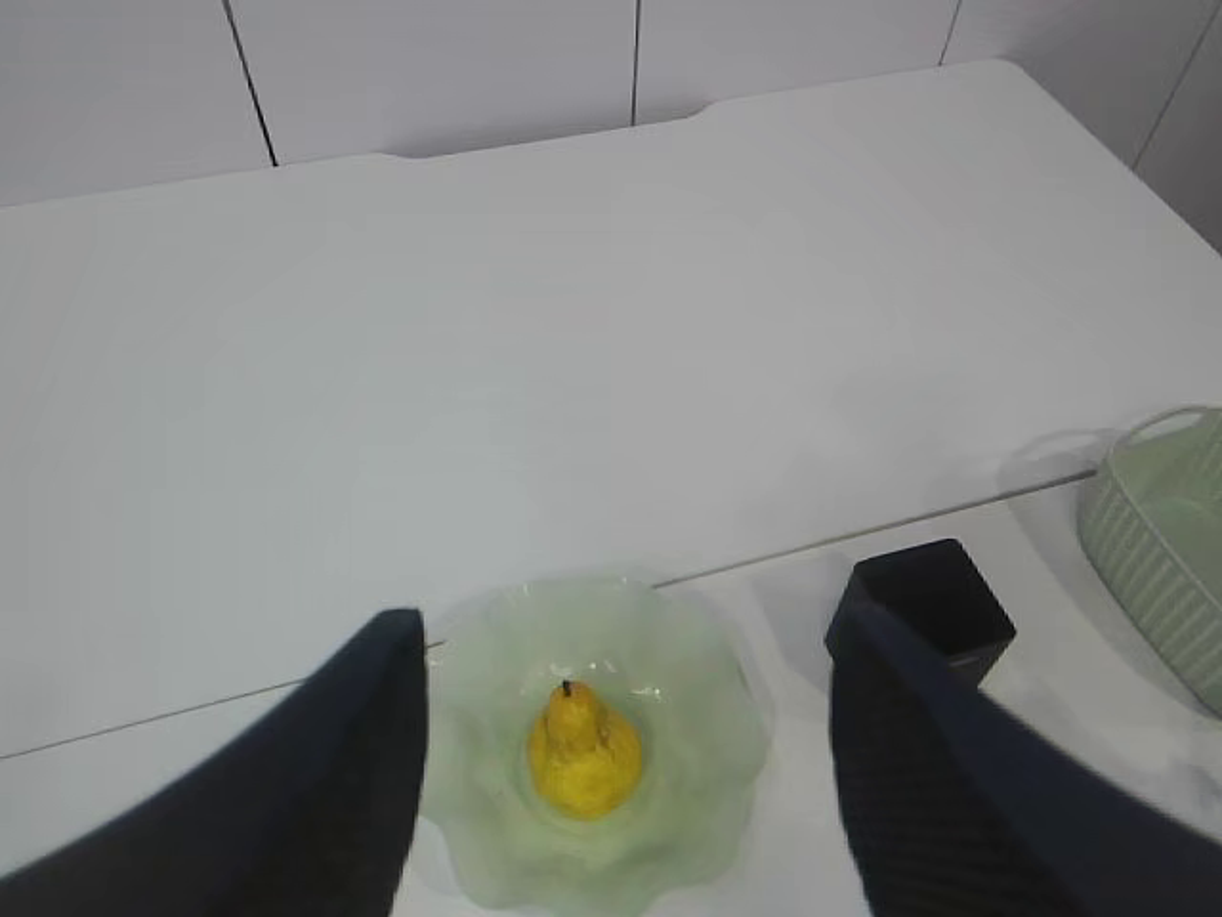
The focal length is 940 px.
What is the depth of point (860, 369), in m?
0.851
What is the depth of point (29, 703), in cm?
63.5
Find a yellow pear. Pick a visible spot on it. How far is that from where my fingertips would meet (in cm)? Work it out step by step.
Where the fingertips would meet: at (629, 673), depth ≈ 12.0 cm
Yellow pear: at (583, 749), depth ≈ 55.5 cm
Forward = object depth − fingertip depth = 55.5 − 12.0 = 43.5 cm
Right of the fingertips ≈ -1.9 cm
Down from the fingertips ≈ 15.9 cm
Distance = √(forward² + right² + down²) = √(43.5² + (-1.9)² + 15.9²) = 46.4 cm
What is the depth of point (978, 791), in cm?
7.8
